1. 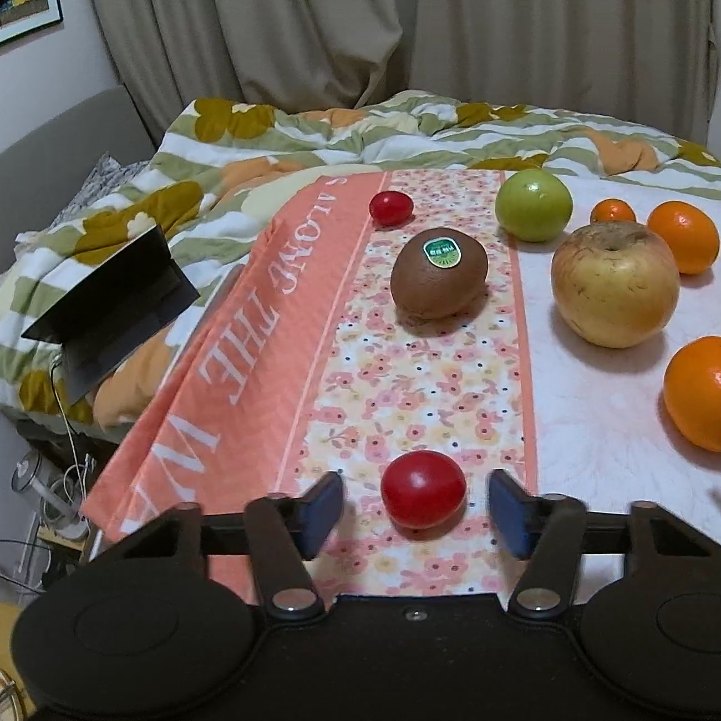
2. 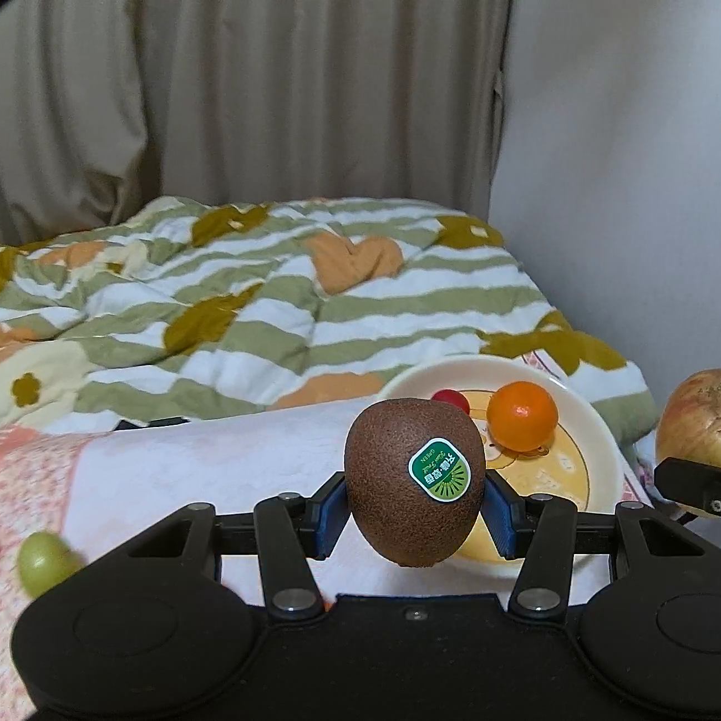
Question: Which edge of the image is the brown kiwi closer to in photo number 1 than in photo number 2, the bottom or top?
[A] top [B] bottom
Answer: A

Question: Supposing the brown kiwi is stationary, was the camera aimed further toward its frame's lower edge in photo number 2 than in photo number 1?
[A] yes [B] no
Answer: B

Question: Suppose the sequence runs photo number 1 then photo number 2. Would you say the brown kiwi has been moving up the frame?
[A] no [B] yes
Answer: A

